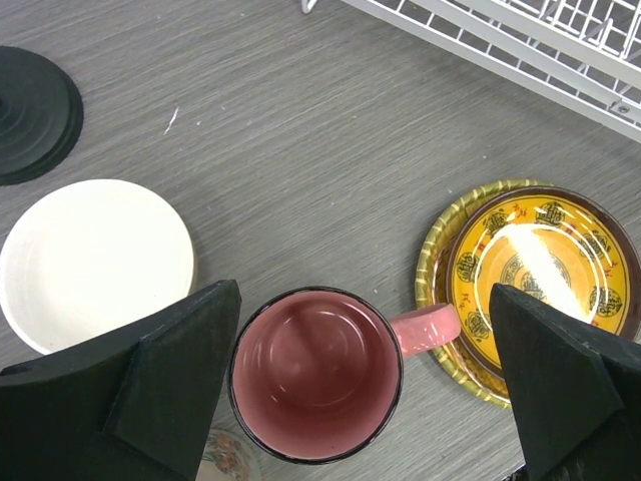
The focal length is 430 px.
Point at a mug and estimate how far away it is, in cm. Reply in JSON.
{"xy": [297, 355], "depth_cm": 31.2}
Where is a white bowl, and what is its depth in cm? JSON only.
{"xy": [97, 251], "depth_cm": 29.7}
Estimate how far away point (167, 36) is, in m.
0.362
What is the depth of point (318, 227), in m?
0.346
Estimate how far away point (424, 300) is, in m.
0.321
